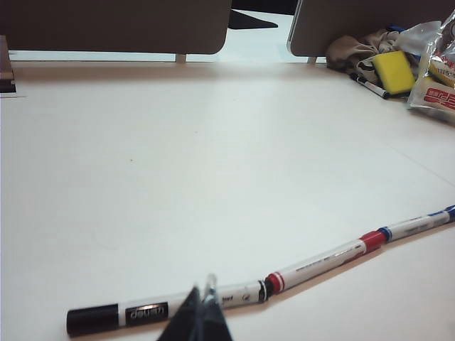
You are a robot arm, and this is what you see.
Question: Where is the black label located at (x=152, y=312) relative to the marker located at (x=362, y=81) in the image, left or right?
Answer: left

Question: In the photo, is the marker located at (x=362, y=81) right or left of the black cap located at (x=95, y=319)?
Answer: right

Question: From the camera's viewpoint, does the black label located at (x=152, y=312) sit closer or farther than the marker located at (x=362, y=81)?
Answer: closer

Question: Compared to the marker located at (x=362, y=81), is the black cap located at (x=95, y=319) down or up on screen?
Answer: down

